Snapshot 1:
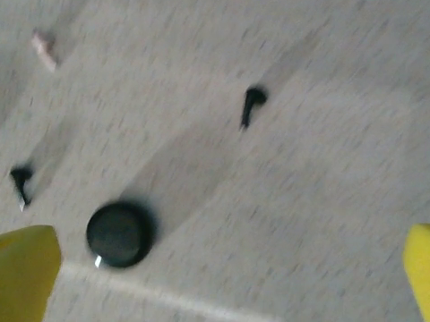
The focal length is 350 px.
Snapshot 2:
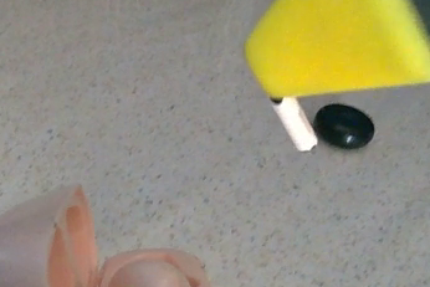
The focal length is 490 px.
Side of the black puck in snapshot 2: right.
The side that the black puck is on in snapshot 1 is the left.
